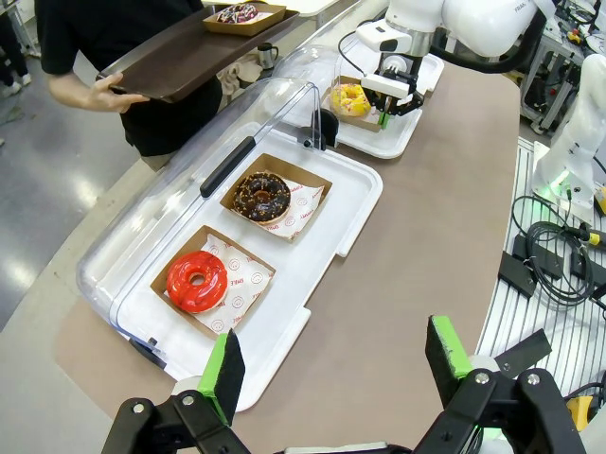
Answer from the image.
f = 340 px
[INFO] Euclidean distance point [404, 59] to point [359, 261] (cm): 35.5
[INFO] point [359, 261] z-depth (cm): 56.7
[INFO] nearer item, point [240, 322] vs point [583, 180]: point [240, 322]
